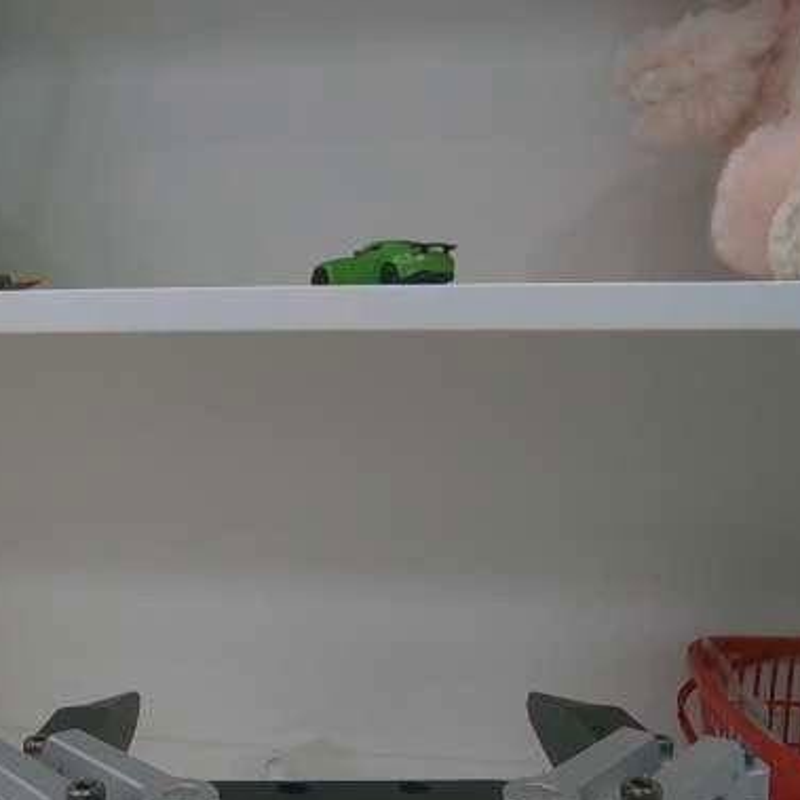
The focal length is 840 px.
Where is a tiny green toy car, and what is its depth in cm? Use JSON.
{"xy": [385, 262], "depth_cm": 41.3}
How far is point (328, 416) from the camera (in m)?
0.593
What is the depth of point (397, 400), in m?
0.583
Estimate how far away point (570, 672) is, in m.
0.612
